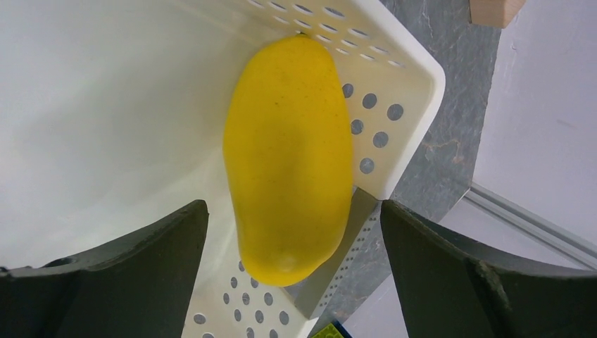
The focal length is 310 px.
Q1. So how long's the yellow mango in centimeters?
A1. 10.8cm

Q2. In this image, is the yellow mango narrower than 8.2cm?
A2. yes

